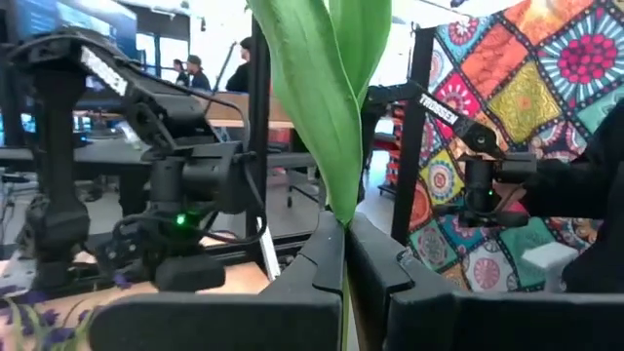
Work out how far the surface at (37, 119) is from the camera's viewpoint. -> about 45.5 centimetres
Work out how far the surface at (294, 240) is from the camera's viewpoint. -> about 83.2 centimetres
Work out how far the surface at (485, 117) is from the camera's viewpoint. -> about 174.8 centimetres
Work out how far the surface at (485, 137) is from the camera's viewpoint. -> about 63.7 centimetres
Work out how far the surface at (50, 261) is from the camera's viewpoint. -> about 53.0 centimetres
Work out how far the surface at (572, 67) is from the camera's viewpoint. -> about 139.4 centimetres
